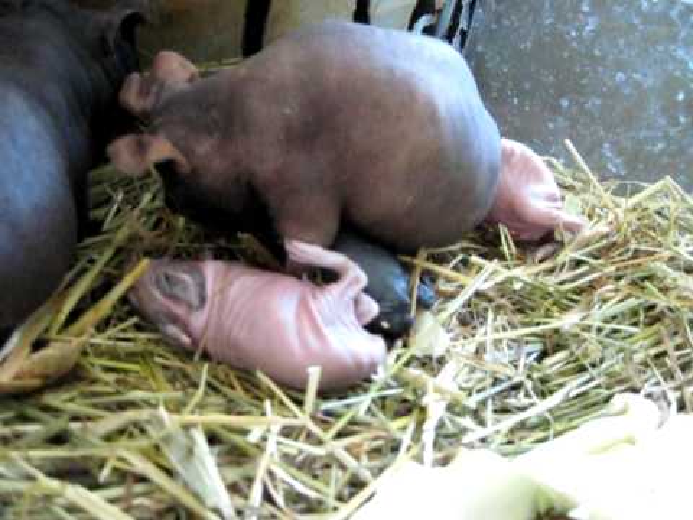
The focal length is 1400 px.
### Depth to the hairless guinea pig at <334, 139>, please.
38.6cm

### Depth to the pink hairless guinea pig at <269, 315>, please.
36.1cm

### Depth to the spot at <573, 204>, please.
45.5cm

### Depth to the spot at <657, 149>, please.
51.4cm

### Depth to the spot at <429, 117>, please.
38.6cm

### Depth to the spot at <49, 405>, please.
34.9cm

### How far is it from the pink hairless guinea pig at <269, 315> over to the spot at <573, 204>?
13.7cm

